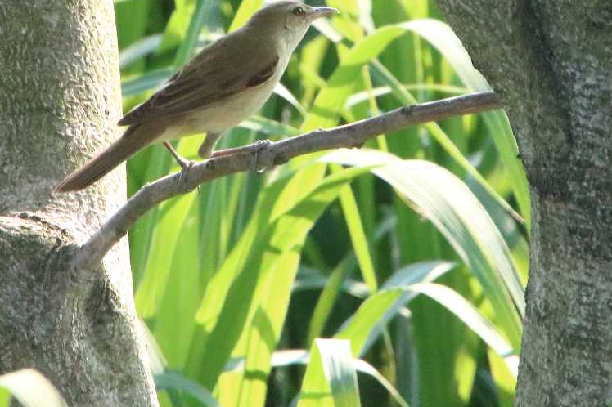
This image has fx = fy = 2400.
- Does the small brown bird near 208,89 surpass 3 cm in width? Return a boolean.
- True
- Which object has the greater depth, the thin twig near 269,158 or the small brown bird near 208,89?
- I think the small brown bird.
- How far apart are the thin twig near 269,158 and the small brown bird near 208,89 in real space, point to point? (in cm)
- Close to 23.5 cm.
